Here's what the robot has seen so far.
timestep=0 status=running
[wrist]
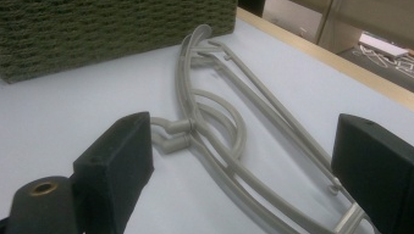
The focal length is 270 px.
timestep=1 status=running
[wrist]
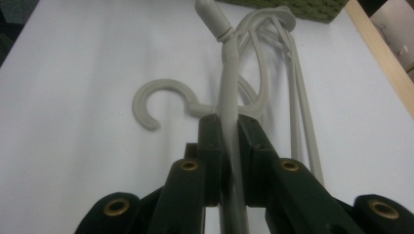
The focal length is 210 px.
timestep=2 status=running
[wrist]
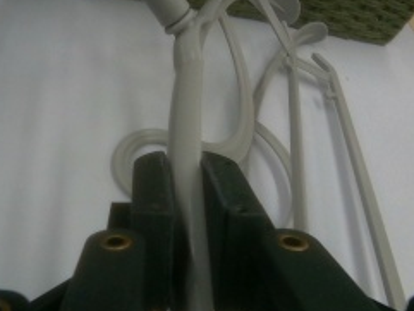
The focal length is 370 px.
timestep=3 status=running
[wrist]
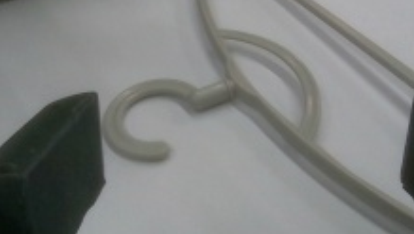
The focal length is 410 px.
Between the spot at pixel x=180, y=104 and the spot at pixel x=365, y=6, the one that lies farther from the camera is the spot at pixel x=365, y=6.
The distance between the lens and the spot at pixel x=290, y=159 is 23.4 cm.
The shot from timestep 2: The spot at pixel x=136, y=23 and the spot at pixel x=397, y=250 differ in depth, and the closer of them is the spot at pixel x=397, y=250.
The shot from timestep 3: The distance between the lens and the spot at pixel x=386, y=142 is 24.2 cm.
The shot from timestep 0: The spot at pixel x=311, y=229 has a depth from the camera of 18.9 cm.
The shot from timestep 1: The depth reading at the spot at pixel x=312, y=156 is 22.1 cm.
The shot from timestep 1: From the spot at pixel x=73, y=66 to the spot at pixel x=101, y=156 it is 10.5 cm.
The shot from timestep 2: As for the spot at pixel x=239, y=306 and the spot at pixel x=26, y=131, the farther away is the spot at pixel x=26, y=131.
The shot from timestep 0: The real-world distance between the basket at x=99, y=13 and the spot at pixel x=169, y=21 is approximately 10.8 cm.
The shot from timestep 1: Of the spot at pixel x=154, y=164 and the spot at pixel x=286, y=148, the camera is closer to the spot at pixel x=154, y=164.
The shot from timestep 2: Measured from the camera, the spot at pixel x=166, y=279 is 7.3 cm away.
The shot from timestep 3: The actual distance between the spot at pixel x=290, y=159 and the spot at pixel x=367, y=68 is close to 10.6 cm.
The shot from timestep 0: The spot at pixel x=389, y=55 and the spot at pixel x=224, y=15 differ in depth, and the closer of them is the spot at pixel x=224, y=15.
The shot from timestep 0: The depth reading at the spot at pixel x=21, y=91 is 33.5 cm.
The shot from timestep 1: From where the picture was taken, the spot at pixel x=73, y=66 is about 21.7 cm away.
